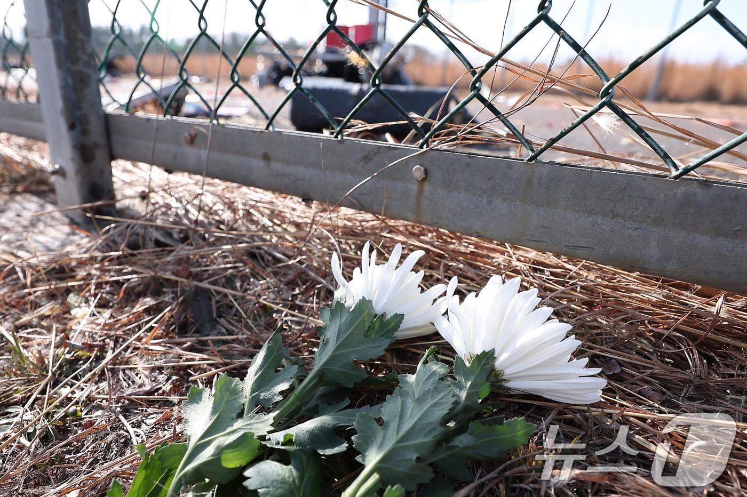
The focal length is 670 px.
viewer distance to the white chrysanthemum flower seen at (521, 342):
36.4 cm
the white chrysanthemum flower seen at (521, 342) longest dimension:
10.4 cm
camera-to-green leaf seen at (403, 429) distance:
32.5 cm
